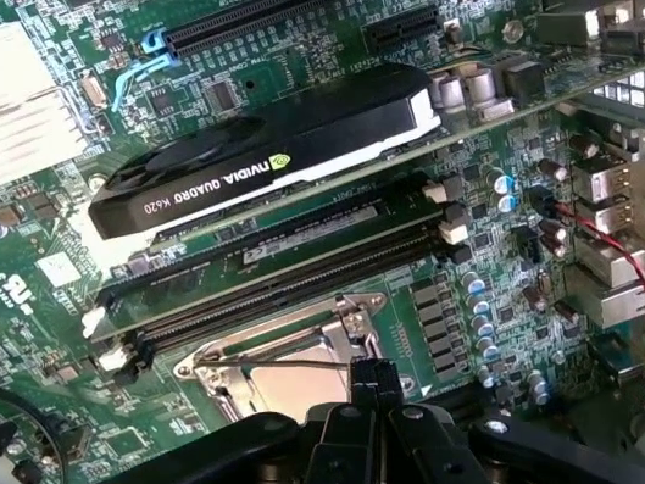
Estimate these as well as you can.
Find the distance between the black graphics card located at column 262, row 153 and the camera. It's 4.4 in away.
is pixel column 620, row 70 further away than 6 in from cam No
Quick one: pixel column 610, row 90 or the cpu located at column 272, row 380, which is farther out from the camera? The cpu located at column 272, row 380 is further.
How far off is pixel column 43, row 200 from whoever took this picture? 7.0 in or so.
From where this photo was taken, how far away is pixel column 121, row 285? The depth is 7.7 in.
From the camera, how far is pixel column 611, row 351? That's 9.5 in.
